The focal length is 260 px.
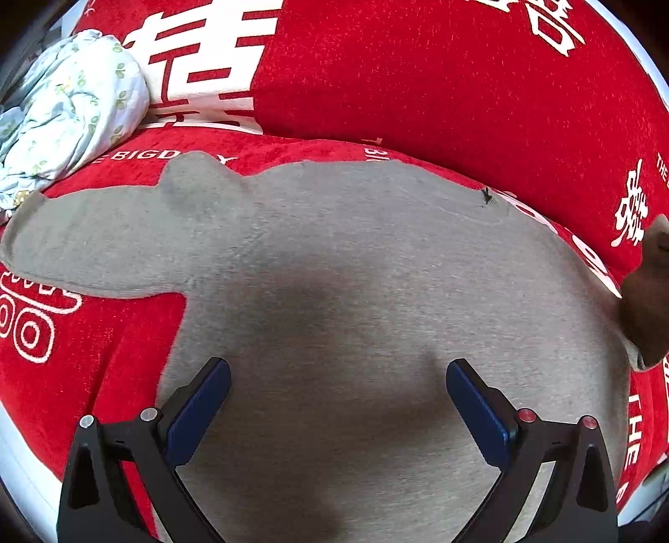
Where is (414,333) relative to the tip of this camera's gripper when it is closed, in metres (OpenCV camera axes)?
(0.044, -0.008, 0.009)

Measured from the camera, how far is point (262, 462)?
9.3 cm

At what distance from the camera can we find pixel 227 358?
11.6 cm

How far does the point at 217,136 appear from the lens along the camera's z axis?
318 mm

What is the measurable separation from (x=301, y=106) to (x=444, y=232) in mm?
270

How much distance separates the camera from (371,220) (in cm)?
19.8

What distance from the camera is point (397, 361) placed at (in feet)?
0.42

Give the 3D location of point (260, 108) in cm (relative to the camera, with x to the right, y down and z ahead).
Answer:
(-11.3, -26.2, 30.6)

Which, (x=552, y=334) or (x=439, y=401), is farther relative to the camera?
(x=552, y=334)

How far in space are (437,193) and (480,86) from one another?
0.18 meters

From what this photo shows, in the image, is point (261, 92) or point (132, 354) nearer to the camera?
point (132, 354)

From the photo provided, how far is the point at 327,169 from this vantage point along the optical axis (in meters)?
0.24

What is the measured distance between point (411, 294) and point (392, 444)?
9.0 cm

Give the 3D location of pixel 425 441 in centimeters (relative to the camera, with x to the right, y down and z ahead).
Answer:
(4.4, 7.7, 10.5)

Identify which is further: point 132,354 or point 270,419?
point 132,354

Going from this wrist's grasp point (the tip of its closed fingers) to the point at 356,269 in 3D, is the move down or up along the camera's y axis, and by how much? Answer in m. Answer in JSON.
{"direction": "up", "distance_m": 0.045}

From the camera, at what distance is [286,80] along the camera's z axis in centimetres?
26.9

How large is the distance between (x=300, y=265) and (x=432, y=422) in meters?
0.12

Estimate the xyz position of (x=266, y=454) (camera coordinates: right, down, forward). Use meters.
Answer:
(-0.032, 0.076, 0.095)

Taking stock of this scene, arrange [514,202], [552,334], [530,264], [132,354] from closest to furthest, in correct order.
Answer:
[132,354] < [552,334] < [530,264] < [514,202]

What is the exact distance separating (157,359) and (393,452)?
141 millimetres

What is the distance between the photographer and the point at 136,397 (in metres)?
0.11

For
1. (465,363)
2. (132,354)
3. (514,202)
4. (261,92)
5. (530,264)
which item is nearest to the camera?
(465,363)

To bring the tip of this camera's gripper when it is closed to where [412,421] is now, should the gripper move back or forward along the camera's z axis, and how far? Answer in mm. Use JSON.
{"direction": "back", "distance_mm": 20}

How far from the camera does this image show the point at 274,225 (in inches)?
6.82

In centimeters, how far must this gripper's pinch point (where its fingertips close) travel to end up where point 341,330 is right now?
1.2

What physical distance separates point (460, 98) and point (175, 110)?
0.46 m
